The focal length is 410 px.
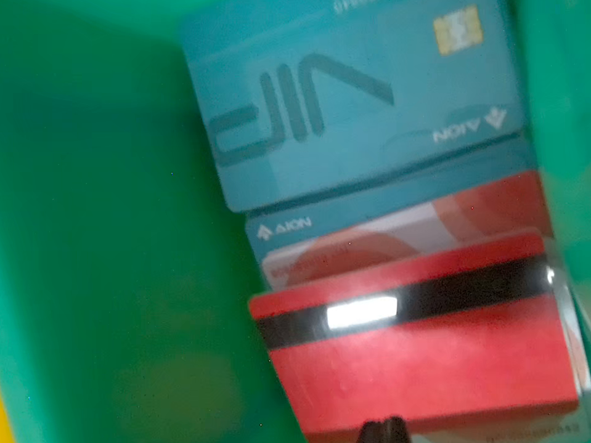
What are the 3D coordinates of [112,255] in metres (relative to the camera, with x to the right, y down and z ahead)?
(-0.040, 0.007, 0.105)

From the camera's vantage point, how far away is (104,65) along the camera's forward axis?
11.4 centimetres

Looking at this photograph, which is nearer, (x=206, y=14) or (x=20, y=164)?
(x=20, y=164)

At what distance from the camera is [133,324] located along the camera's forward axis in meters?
0.11

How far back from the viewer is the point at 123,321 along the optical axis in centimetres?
10.4

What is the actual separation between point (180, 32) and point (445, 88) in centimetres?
7.6

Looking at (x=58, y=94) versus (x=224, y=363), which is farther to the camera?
(x=224, y=363)

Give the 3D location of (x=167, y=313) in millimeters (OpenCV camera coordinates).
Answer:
(-30, 21, 114)

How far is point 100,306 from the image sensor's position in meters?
0.10

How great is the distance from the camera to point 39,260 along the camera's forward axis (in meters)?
0.09

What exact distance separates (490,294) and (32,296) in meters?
0.10

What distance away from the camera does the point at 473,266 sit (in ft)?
0.34

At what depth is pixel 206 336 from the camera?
0.12 m

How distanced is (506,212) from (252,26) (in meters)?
0.08

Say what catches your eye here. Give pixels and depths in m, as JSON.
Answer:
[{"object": "red card", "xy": [424, 368], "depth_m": 0.114}, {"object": "green bin", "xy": [39, 158], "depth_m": 0.097}, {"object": "pale card", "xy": [371, 235], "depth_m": 0.119}]

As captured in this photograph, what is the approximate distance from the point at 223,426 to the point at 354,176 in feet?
0.24

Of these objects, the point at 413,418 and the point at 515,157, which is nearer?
the point at 515,157

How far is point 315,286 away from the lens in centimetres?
12.2
